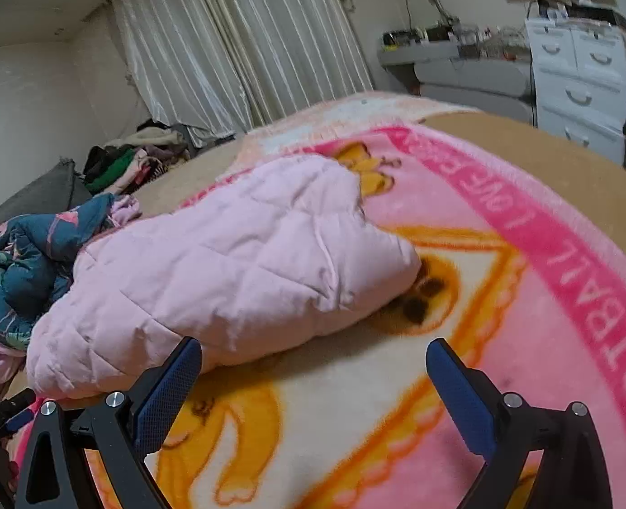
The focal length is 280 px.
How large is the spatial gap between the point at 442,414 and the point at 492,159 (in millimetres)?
381

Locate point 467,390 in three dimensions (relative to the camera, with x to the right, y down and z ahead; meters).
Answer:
(0.049, 0.043, 0.071)

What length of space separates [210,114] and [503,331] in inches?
112.55

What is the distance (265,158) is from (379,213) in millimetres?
577

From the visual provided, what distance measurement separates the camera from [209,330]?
0.650 feet

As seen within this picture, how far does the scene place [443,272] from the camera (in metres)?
0.231

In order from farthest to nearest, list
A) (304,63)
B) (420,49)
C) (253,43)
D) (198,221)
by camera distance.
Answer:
1. (304,63)
2. (253,43)
3. (420,49)
4. (198,221)

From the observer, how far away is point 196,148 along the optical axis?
236.9cm

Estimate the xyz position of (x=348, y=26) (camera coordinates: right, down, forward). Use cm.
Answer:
(33.1, -216.6, 195.7)

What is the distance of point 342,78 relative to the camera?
2.300 meters

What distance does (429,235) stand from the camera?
0.912 ft

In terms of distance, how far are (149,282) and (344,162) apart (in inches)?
16.58

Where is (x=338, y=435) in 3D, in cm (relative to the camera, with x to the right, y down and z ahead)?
(1.7, 12.3, 16.0)

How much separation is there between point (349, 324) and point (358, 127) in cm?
67.9

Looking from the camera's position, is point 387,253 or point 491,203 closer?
point 387,253

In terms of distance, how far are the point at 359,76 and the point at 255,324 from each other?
2.778 m

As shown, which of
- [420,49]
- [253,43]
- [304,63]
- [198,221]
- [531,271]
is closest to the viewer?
[531,271]

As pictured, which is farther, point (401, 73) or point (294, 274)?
point (401, 73)

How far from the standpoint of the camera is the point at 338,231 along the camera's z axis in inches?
8.49

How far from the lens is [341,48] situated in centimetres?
210.0

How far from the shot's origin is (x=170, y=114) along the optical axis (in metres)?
2.196

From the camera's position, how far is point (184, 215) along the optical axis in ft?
0.970

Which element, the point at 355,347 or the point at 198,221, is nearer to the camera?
the point at 355,347
